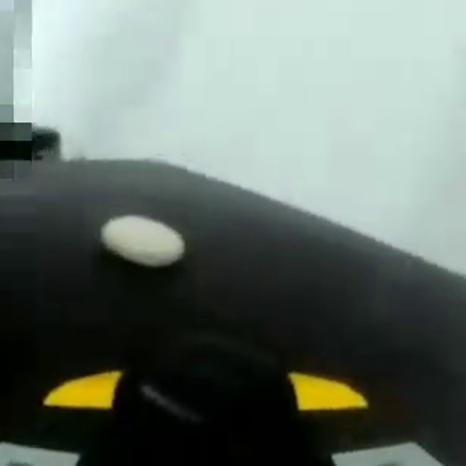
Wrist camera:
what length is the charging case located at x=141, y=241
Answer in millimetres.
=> It comes to about 64 millimetres.
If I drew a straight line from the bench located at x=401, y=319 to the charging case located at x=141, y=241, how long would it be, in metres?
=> Roughly 0.205 metres.
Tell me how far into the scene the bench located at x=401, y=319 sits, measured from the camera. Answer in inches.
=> Approximately 8.1 inches.
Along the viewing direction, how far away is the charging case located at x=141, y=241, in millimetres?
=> I'd say 223 millimetres.
